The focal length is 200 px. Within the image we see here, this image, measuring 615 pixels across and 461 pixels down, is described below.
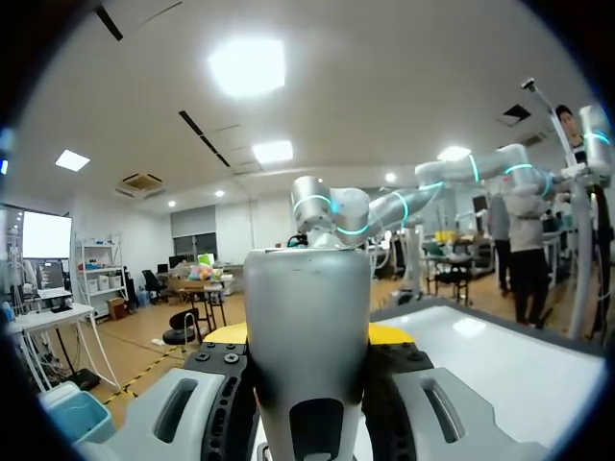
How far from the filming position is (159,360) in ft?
4.522

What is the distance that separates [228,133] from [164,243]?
4.186 meters

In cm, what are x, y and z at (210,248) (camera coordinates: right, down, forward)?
(-255.2, 27.4, 468.2)

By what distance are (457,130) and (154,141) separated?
458.7 centimetres

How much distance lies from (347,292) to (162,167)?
147.82 inches

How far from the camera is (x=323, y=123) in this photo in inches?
95.58

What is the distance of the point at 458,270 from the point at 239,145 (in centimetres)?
347.2

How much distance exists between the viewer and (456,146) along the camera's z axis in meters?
2.992

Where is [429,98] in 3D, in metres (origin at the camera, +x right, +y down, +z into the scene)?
(1.439, -1.716, 1.762)

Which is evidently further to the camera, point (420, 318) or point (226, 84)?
point (226, 84)

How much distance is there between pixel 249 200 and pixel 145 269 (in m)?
3.310

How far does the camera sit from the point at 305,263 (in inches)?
2.64

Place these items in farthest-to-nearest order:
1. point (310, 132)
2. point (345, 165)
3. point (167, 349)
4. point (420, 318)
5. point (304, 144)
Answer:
point (345, 165) > point (304, 144) > point (310, 132) > point (167, 349) > point (420, 318)

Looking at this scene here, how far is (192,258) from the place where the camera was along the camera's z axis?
15.142 ft

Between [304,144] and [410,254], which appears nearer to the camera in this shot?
[410,254]

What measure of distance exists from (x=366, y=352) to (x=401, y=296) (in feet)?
7.998

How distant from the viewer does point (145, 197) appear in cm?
339.5

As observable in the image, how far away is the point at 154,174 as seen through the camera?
2.690m

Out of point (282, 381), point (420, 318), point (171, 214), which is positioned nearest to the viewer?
point (282, 381)

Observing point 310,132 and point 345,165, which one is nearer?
point 310,132

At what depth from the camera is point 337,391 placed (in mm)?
65

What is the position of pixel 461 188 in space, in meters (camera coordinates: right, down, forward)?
(4.346, -1.418, 4.635)

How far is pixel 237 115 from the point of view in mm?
1965
